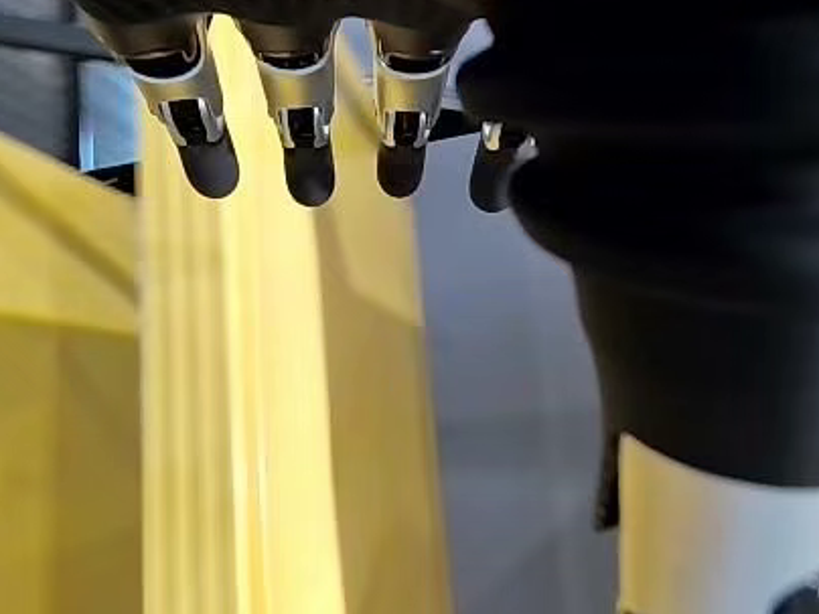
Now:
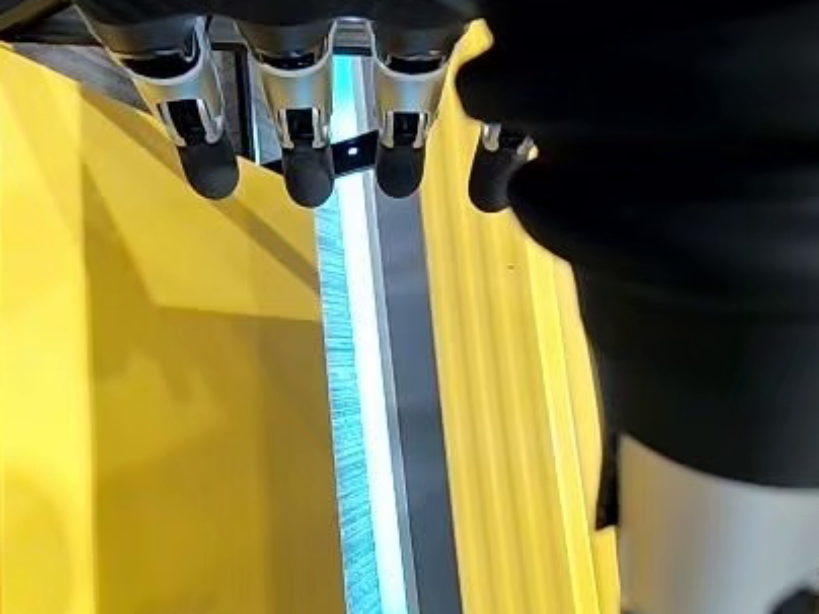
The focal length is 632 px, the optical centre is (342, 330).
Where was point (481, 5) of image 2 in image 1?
on the gripper
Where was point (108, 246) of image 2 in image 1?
out of view
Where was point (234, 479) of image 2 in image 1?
[10, 492]
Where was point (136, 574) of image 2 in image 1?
out of view
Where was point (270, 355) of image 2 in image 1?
[70, 367]
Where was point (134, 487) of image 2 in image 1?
out of view
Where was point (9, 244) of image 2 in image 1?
out of view
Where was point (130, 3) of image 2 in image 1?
on the gripper
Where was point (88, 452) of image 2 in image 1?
out of view
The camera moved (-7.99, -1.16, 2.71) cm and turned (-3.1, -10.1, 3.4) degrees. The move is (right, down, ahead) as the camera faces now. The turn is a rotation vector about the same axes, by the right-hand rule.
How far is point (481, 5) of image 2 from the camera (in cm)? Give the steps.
Same point in image 1: it moves with the camera, so can't triangulate
Estimated depth ≈ 5.8 cm
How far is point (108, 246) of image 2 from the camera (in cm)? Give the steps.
Same point in image 1: out of view, so can't triangulate
Estimated depth ≈ 46.2 cm
